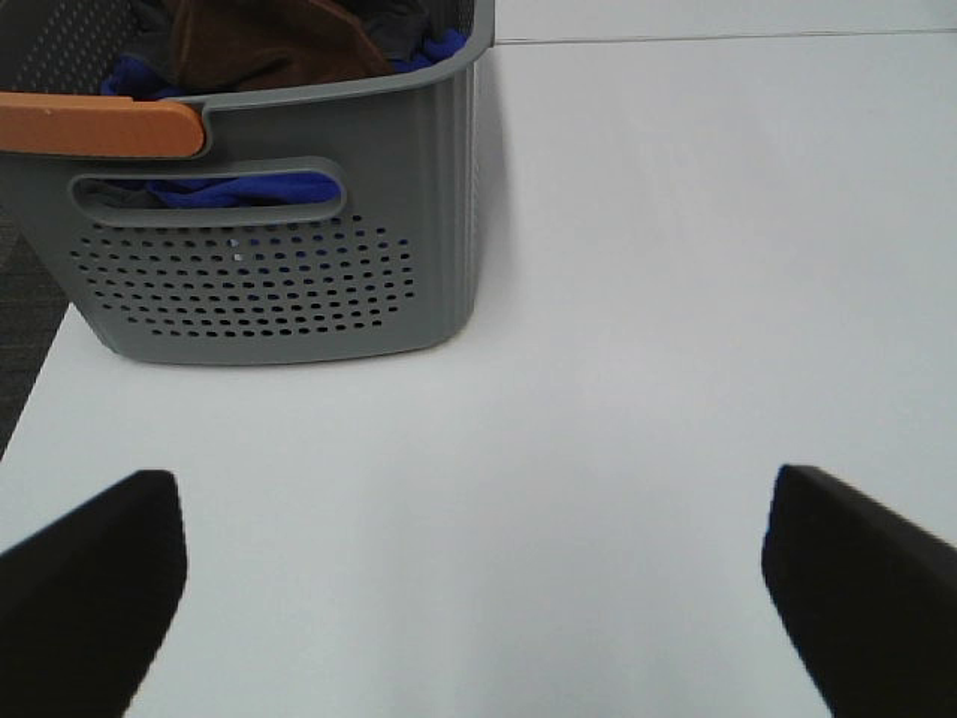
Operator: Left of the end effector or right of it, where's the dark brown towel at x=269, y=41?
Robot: That's left.
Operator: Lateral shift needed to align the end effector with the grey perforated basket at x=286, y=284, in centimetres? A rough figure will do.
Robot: Approximately 10cm left.
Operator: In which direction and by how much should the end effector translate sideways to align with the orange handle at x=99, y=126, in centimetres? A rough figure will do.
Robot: 14cm left or so.
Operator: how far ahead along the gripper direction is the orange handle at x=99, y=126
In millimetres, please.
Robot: About 199mm.
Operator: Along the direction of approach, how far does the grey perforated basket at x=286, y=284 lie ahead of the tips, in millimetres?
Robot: 268mm.
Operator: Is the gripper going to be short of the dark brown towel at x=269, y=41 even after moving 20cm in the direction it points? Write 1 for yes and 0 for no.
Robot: 1
